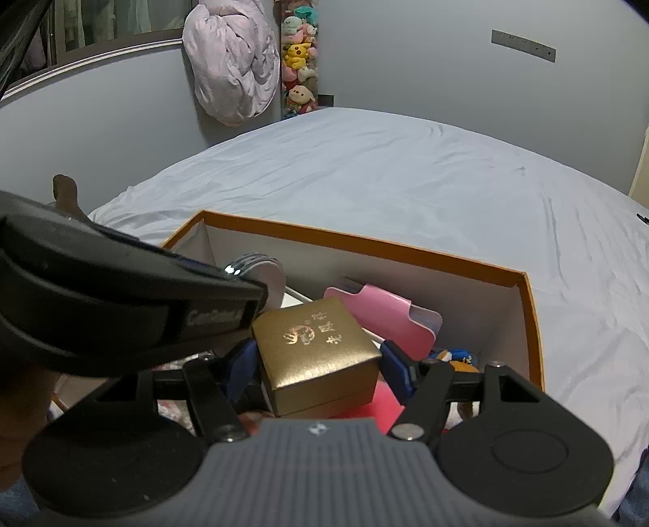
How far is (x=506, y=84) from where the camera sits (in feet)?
4.313

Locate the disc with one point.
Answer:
(264, 268)

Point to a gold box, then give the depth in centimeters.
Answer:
(321,357), 11.2 centimeters

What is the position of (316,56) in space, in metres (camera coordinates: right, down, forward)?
(-0.021, -1.551, 1.799)

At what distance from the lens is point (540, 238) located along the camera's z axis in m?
0.448

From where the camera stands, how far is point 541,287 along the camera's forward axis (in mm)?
358

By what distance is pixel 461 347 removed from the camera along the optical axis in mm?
272

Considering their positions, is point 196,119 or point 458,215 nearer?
point 458,215

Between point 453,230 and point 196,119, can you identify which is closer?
point 453,230

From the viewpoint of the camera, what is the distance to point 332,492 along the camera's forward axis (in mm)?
40

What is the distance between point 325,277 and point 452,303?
118 mm

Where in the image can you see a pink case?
[390, 316]

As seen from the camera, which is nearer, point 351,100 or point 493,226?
point 493,226

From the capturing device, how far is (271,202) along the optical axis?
1.614ft

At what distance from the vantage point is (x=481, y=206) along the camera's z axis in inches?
20.17

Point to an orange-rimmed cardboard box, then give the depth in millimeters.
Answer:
[365,243], 250 millimeters

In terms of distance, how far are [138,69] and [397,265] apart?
1.585 metres

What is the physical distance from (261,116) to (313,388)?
2180 mm

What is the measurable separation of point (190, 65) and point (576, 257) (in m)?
1.859

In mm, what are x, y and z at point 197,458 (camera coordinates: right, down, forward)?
(-24, 37, 46)

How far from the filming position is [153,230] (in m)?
0.433
